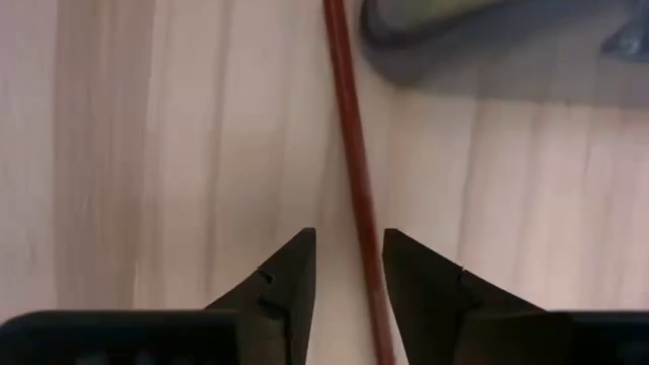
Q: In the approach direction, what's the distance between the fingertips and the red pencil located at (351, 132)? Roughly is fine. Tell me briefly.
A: Something like 24 mm.
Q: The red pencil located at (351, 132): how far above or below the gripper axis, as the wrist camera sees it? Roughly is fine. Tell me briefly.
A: Looks like 31 mm up.
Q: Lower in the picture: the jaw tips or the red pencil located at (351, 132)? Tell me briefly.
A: In the picture, the jaw tips appear lower than the red pencil located at (351, 132).
